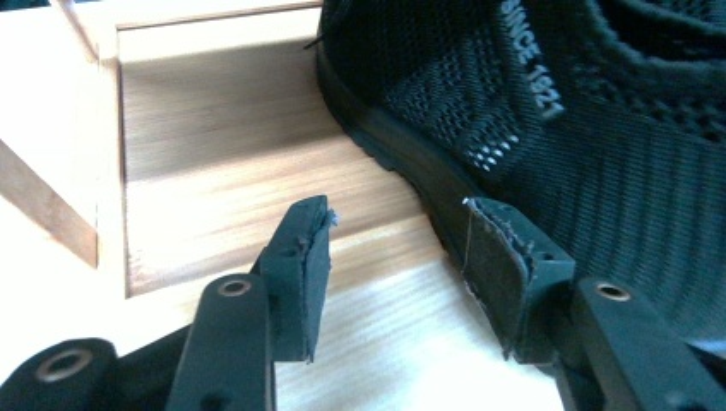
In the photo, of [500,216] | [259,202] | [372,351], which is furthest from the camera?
[259,202]

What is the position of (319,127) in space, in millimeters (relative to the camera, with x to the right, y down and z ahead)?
(-24, -43, 203)

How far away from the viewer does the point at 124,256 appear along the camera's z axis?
0.150 m

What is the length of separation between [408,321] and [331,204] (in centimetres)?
6.3

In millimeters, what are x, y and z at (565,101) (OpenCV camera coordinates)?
(57, -29, 104)

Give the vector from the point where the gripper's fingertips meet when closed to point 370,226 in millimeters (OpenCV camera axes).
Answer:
(-6, 2, 55)

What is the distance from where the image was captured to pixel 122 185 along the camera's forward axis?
16.8cm

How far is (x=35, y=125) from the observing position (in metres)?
0.190

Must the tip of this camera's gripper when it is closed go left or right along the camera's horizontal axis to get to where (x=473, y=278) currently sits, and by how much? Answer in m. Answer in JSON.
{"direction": "right", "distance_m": 0.020}

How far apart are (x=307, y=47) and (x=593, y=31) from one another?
0.182 m

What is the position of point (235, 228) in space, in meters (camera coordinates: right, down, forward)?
(-0.057, 0.010, 0.164)

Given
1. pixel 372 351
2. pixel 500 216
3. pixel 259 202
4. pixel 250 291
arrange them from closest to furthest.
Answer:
pixel 250 291 < pixel 500 216 < pixel 372 351 < pixel 259 202

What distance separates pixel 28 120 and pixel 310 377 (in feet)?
0.644

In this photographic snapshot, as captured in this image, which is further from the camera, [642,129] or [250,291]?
[642,129]

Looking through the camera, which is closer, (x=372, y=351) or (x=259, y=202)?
(x=372, y=351)

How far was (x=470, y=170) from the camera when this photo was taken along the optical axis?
131mm

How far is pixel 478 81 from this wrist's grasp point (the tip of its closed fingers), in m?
0.059

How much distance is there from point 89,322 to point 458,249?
14.0cm

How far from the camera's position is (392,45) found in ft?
0.508

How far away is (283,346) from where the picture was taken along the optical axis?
0.078m

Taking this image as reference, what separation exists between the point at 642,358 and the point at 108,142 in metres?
0.214

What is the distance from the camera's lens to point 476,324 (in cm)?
15.6

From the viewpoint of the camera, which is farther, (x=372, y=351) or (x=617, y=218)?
(x=372, y=351)

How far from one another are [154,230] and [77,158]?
2.31 inches

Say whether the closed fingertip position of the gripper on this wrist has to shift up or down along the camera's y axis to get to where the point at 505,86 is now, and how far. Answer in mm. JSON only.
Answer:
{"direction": "up", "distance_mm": 45}

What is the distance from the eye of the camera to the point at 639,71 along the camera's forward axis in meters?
0.089

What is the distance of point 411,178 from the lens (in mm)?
170
